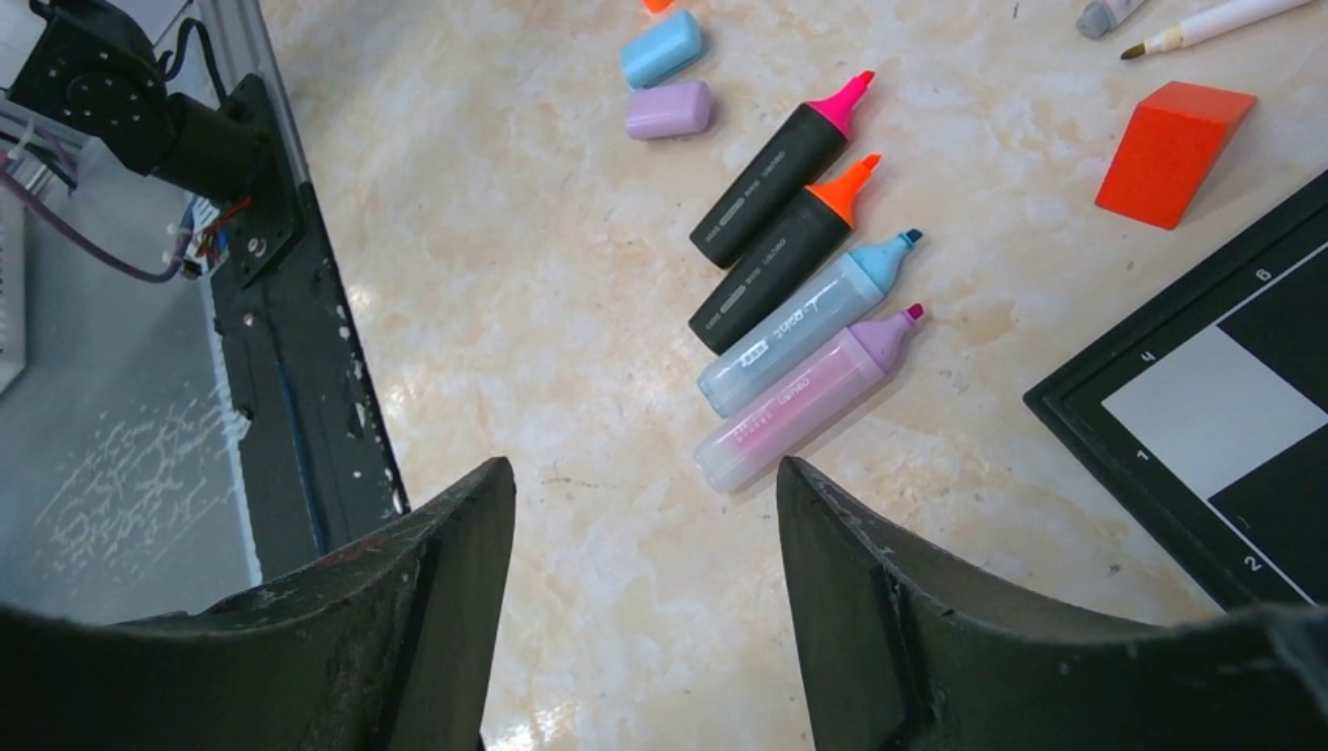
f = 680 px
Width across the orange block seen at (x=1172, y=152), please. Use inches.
Around 1.1 inches
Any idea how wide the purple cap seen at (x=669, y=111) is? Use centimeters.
Around 2.3 centimeters
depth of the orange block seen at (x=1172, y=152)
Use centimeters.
Around 20.7 centimeters
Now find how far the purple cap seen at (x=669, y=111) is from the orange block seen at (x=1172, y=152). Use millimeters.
Around 194 millimeters
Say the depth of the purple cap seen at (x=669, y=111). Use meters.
Around 0.311 meters
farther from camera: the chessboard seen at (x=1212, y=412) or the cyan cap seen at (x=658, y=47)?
The cyan cap
